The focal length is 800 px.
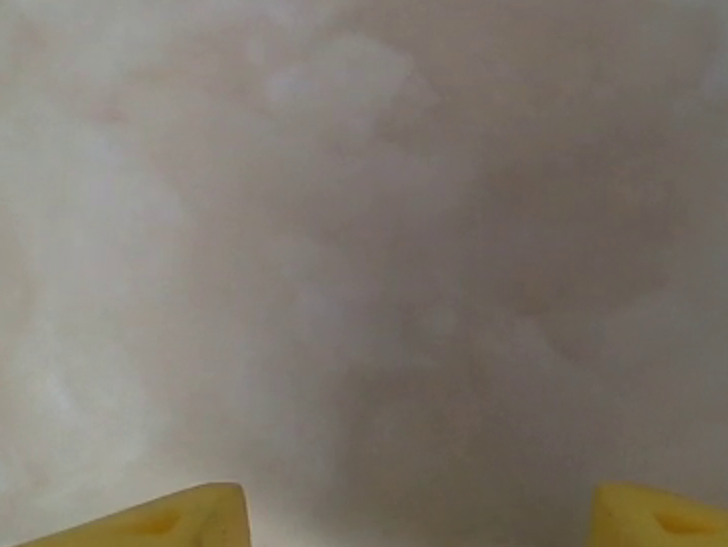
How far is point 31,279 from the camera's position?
0.13 meters

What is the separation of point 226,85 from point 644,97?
0.06m

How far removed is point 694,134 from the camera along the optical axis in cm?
10.1

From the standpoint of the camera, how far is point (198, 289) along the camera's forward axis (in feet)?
0.40

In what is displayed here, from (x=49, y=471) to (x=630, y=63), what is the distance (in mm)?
106

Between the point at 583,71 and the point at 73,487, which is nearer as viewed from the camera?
the point at 583,71

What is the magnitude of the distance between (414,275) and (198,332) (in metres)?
0.03

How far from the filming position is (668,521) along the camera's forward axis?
0.262 feet

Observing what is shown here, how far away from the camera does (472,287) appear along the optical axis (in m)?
0.11

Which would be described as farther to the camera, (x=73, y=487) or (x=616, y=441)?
(x=73, y=487)

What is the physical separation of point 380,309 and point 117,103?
5.3 cm

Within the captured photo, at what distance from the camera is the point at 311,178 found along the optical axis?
11.6 centimetres

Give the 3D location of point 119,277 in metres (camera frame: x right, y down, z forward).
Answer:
(-0.037, 0.000, 0.125)

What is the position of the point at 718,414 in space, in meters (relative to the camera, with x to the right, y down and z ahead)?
(0.046, 0.018, 0.100)

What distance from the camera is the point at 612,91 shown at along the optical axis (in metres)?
0.10

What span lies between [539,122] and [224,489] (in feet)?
0.20

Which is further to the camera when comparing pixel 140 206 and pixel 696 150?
pixel 140 206

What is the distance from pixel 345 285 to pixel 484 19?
0.140 feet

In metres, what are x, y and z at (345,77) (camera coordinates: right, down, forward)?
(-0.003, -0.029, 0.115)

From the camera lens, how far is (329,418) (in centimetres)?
11.5

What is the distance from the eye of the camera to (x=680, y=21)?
0.10 meters
